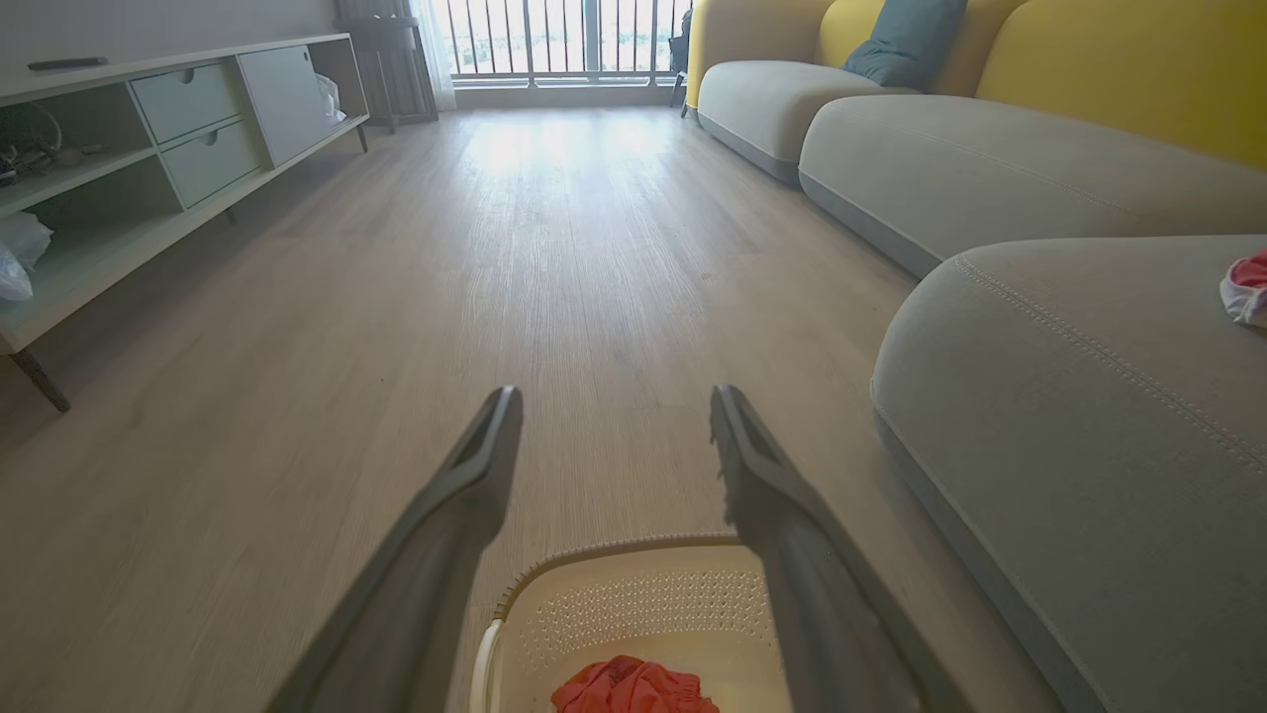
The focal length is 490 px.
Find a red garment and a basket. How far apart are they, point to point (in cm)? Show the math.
Red garment: pixel (622, 684), depth: about 44.6 cm
Basket: pixel (657, 600), depth: about 48.9 cm
Gap in the image plane: about 6.8 cm
Depth gap = 48.9 - 44.6 = 4.3 cm
Distance = sqrt(gap in the image plane^2 + depth gap^2) = sqrt(6.8^2 + 4.3^2) = 8.0 cm
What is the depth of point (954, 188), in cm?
100.7
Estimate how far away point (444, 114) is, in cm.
299.2
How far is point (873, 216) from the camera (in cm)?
126.7
